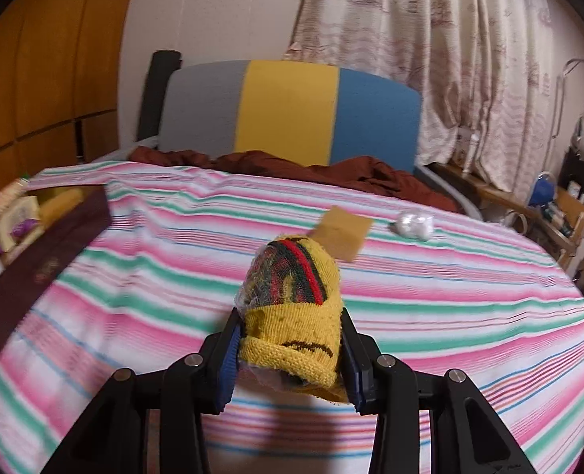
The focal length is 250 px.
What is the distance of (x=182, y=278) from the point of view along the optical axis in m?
0.198

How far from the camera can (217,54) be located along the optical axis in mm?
954

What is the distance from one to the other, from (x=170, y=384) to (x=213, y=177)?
0.421 metres

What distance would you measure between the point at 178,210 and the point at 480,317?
15.59 inches

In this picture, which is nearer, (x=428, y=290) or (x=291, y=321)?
(x=291, y=321)

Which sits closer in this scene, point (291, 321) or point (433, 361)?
point (291, 321)

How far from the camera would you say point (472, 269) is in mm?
280

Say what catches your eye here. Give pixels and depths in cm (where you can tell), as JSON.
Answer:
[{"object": "crinkly clear plastic wad", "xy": [414, 225]}, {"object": "rolled yellow sock", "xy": [294, 309], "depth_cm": 8.9}, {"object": "rust-coloured cloth", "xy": [290, 165], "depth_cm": 49.4}]

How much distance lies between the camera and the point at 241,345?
0.084m

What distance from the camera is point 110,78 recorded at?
904mm

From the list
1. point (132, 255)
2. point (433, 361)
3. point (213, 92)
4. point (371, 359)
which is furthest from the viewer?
point (213, 92)

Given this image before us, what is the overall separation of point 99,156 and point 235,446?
1517 mm

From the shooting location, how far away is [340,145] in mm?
906

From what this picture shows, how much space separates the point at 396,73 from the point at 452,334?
122.5 cm

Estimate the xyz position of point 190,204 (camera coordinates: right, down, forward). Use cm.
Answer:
(-14.7, -4.9, 33.5)

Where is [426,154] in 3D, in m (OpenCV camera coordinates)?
(0.663, -0.416, 1.043)

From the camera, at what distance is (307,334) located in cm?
8.3

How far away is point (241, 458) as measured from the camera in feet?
0.288
